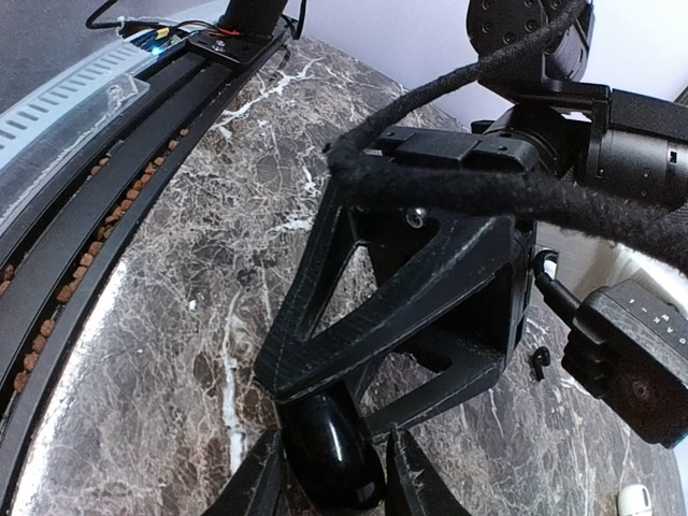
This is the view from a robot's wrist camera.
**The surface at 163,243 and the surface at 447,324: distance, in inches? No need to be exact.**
6in

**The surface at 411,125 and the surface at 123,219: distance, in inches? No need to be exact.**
15in

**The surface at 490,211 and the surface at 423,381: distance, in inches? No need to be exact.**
6in

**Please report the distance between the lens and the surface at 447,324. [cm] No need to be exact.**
15cm

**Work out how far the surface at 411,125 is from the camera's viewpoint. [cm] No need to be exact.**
45cm

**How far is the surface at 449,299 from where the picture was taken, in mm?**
93mm

